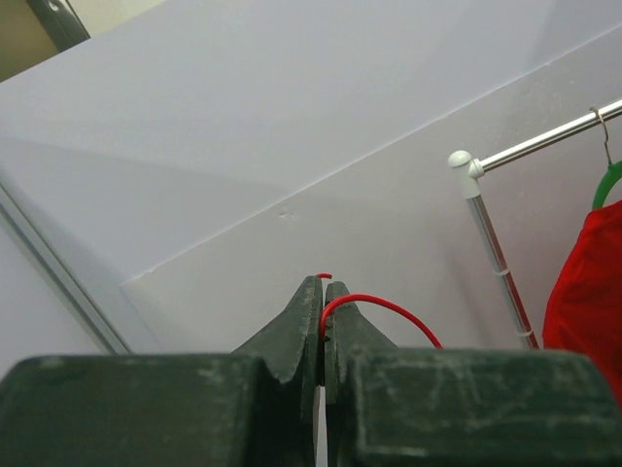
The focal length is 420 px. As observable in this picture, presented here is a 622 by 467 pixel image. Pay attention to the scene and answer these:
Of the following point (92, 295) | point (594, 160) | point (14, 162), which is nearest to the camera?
point (14, 162)

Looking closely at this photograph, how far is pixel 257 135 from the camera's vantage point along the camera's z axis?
27.20 inches

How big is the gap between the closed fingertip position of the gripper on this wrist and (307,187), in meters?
0.582

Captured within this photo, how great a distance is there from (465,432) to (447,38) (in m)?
0.781

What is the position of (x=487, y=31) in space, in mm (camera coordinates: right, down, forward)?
(302, -345, 703)

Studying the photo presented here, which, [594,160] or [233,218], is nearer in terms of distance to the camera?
[233,218]

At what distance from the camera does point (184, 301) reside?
739mm

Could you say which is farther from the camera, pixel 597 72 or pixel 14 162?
pixel 597 72

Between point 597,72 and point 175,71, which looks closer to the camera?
point 175,71

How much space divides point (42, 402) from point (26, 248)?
727 mm

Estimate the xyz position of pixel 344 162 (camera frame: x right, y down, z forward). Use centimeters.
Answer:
(5.8, -12.1, 72.2)

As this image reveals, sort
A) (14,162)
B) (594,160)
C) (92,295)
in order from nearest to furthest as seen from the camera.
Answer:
1. (14,162)
2. (92,295)
3. (594,160)

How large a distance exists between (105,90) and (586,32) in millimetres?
818

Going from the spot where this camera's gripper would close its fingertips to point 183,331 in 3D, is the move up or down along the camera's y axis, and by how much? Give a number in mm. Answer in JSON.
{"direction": "down", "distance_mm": 154}

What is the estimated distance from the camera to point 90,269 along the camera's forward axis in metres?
0.701

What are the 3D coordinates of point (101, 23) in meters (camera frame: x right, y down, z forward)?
(-0.331, -0.332, 0.674)

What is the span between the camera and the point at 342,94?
27.35 inches

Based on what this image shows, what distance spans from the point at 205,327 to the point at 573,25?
84.5 cm

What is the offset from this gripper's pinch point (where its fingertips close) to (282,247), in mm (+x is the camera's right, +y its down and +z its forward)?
(-53, 6, 592)

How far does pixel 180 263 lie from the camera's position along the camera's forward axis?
72.2cm

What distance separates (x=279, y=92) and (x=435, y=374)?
0.691 metres

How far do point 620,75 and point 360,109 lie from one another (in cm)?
50.5

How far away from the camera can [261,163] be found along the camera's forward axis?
2.306 ft

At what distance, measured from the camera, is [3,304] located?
2.142 feet

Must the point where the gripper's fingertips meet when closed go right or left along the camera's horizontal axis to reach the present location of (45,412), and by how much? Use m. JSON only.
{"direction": "left", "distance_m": 0.024}

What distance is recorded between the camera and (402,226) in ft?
2.511

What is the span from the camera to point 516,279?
2.689ft
